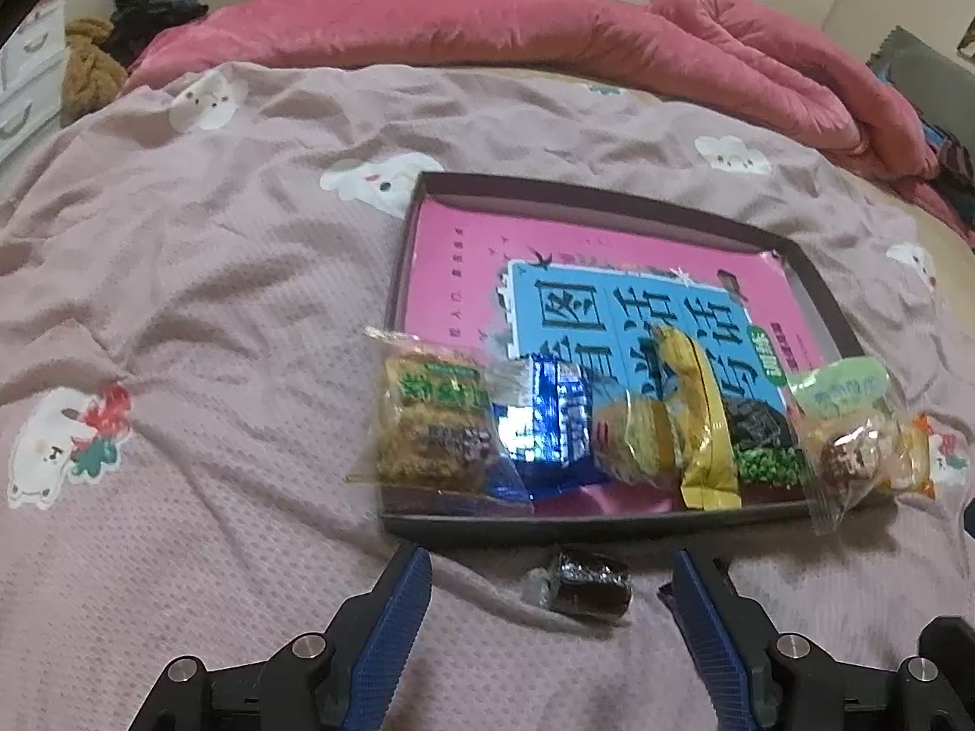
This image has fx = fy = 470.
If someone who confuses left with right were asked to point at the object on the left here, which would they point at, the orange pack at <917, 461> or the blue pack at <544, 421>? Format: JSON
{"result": "the orange pack"}
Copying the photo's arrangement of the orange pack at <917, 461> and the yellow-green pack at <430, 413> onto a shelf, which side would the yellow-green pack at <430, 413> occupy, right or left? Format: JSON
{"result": "left"}
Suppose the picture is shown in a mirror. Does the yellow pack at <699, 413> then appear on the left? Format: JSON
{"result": "yes"}
